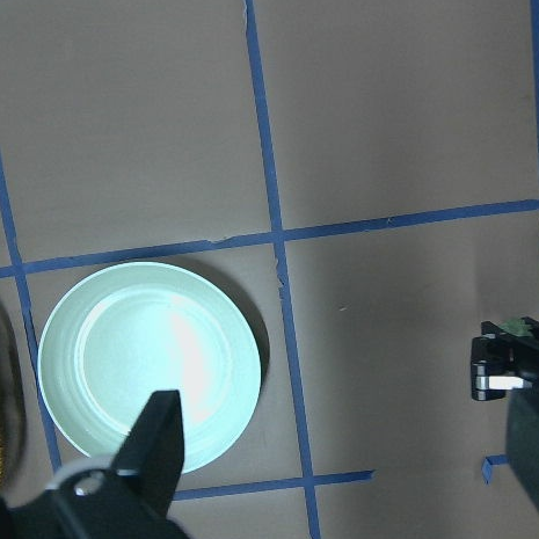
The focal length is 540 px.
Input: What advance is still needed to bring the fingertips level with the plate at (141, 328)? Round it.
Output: 0.32 metres
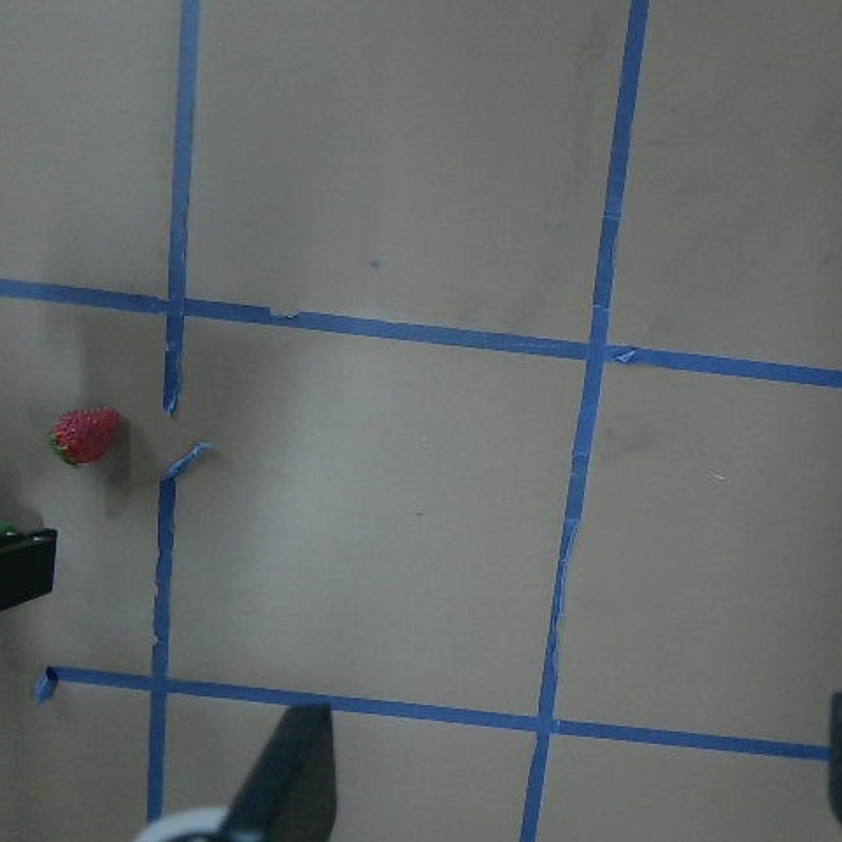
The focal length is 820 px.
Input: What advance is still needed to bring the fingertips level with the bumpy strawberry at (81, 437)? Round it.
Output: 0.30 metres
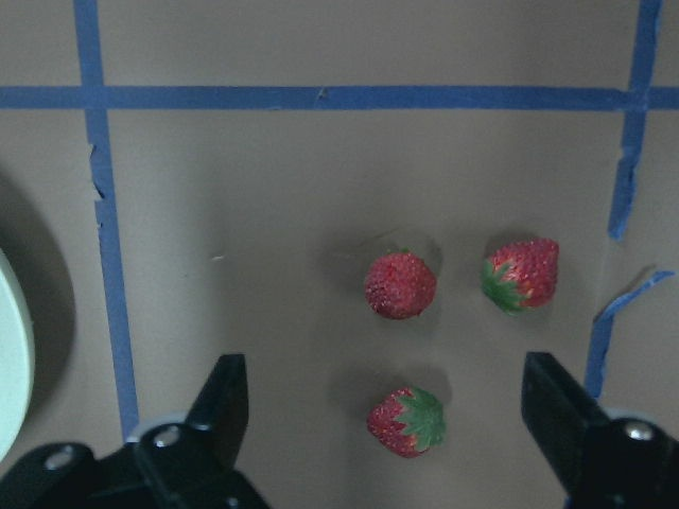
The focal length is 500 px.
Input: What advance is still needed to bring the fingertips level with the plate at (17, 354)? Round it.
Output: 0.06 metres
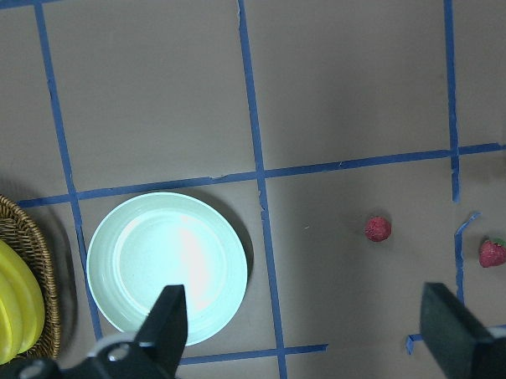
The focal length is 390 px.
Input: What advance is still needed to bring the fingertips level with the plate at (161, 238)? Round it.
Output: 0.32 metres
